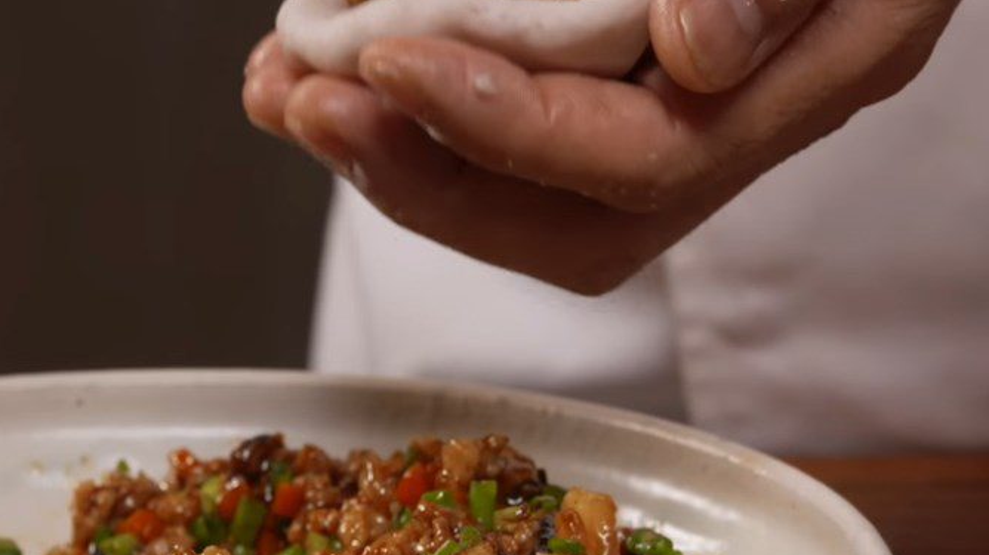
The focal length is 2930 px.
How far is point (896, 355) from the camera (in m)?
0.760
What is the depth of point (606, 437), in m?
0.618
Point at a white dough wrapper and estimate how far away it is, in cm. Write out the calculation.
Pixel: (484, 18)
Endpoints: (277, 30), (647, 12)
Size in the image = √((647 - 277)² + (30 - 12)²) = 370 px
Real size ≈ 7.0 cm
Distance from the camera = focal length × real size / size in the image = 2930 × 7.0 / 370 = 55.4 cm
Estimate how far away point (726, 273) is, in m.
0.767
